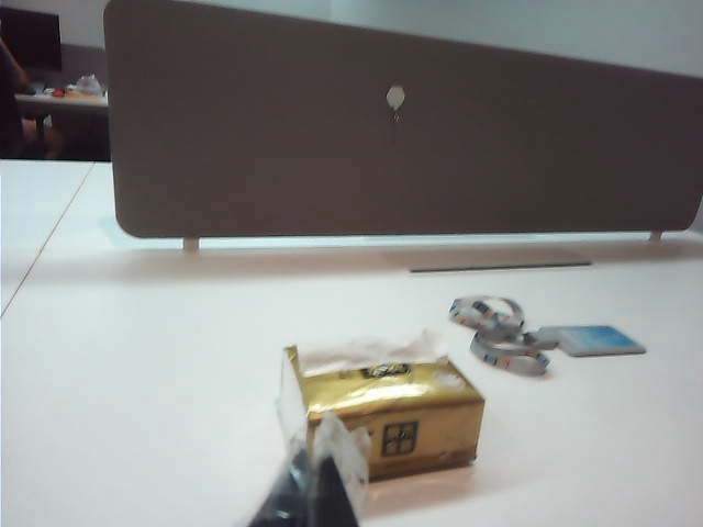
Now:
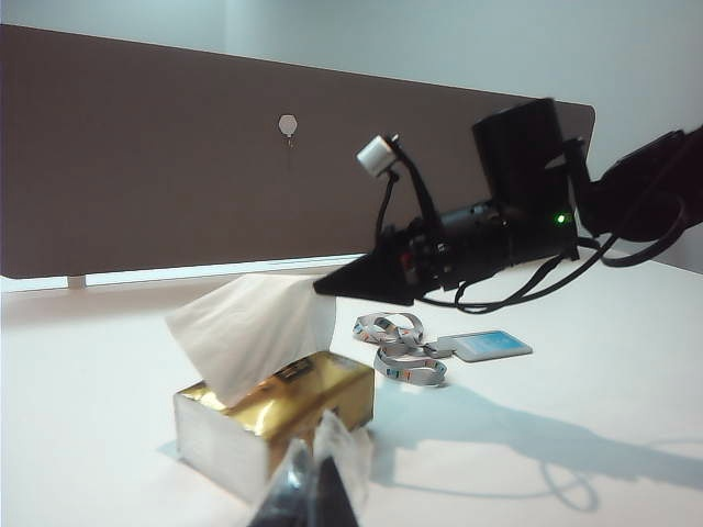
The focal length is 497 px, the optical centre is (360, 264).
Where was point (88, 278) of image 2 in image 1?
[202, 241]
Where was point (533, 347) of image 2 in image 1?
[646, 347]
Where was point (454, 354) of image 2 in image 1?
[558, 346]
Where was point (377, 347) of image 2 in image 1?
[474, 331]
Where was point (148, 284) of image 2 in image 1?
[254, 250]
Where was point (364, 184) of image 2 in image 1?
[468, 162]
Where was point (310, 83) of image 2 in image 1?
[421, 55]
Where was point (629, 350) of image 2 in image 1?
out of view
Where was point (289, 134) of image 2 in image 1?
[395, 107]
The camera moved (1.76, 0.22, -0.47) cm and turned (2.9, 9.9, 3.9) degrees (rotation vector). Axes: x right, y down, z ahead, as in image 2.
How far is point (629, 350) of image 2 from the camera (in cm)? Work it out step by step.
Match in image 1: out of view, so can't triangulate
Estimated depth: about 67.6 cm
